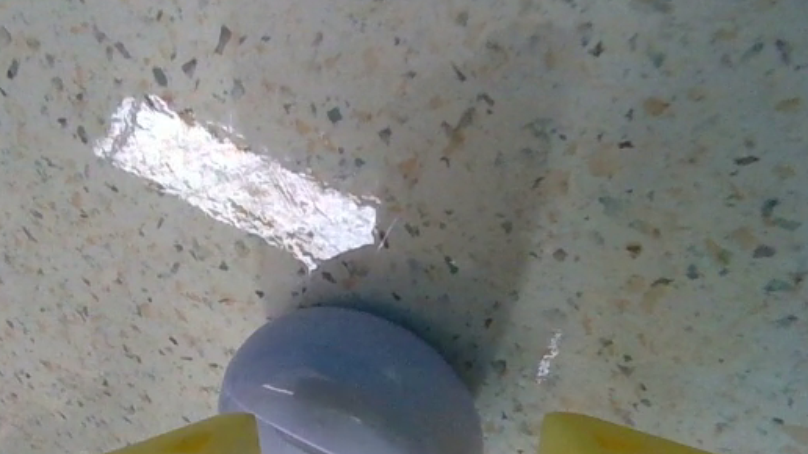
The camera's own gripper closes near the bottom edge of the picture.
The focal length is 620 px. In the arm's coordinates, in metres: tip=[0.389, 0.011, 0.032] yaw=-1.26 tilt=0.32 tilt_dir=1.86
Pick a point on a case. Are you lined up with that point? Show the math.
Case: at (351, 428)
Where the gripper would land: (400, 437)
Offset right in the image ≈ -0.009 m
Offset up in the image ≈ 0.000 m
Image right, in the arm's axes = (cos(yaw), sin(yaw)) = (cos(-1.26), sin(-1.26)) = (0.306, -0.952)
Image up, in the arm's axes = (-sin(yaw), cos(yaw)) = (0.952, 0.306)
Move = offset right · image right + offset up · image up = -0.009 · (0.306, -0.952) + 0.000 · (0.952, 0.306) = (-0.003, 0.009) m
Goal = tip + move = (0.389, 0.011) + (-0.003, 0.009) = (0.386, 0.020) m
Distance to move = √((-0.003)² + 0.009²) = 0.009 m
Lined up (within 0.02 m)? 0.009 < 0.02, so yes
